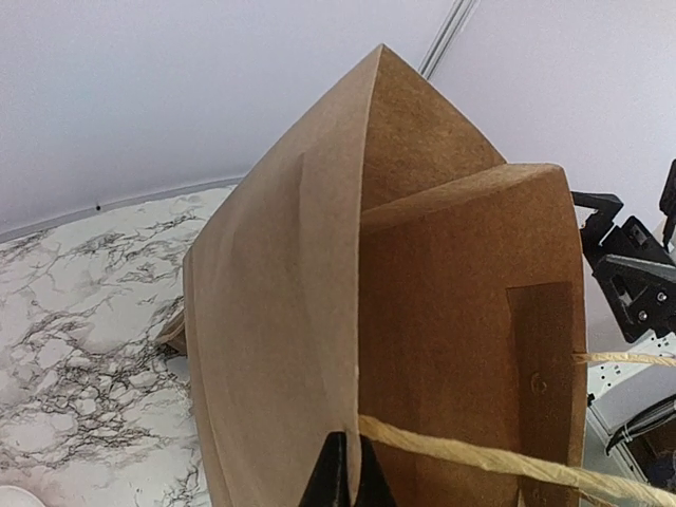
What's the camera depth reading for pixel (641, 381)? Give it in centimeters. -> 57.8 cm
Which one is more in the foreground, pixel (612, 382) or pixel (318, 51)? -> Pixel (612, 382)
What distance is pixel (121, 363) from the camera at? Give it in centimeters. -> 41.8 cm
what's the gap in depth from pixel (57, 360) to pixel (42, 204)
Give it in centimeters. -> 10.5 cm
Tell me the distance between pixel (66, 283) and pixel (42, 204). Give it in centimeters. -> 17.6 cm
Pixel (66, 283) — depth? Give it in centimeters. -> 44.7 cm
What is the Euclidean distance between pixel (641, 381) and pixel (318, 51)? Give it in centimeters. -> 99.5 cm
